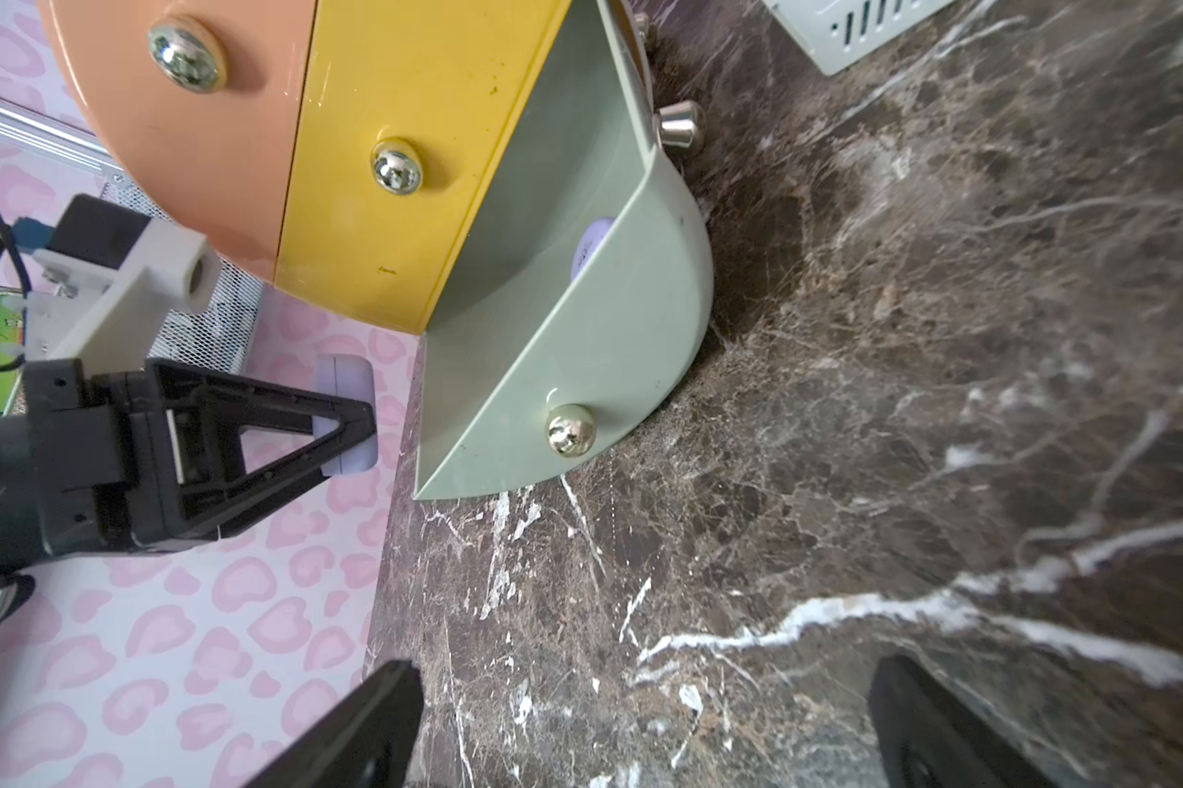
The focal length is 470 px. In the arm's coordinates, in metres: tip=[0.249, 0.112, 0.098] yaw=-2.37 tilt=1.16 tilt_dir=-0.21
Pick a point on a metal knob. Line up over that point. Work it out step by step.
Metal knob: at (572, 428)
Going straight down, the gripper lands at: (865, 670)
Error right in the image ~ -0.082 m
Error up in the image ~ 0.085 m
Image right, in the arm's axes = (cos(yaw), sin(yaw)) = (cos(-2.37), sin(-2.37)) = (-0.717, -0.697)
Image up, in the arm's axes = (-sin(yaw), cos(yaw)) = (0.697, -0.717)
Move = error right * image right + error up * image up = -0.082 * (-0.717, -0.697) + 0.085 * (0.697, -0.717) = (0.118, -0.004) m
Goal = tip + move = (0.249, 0.112) + (0.118, -0.004) = (0.367, 0.108) m
Distance to move = sqrt(0.118**2 + (-0.004)**2) = 0.118 m
Lined up before moving (within 0.02 m)? 0.118 >= 0.02, so no
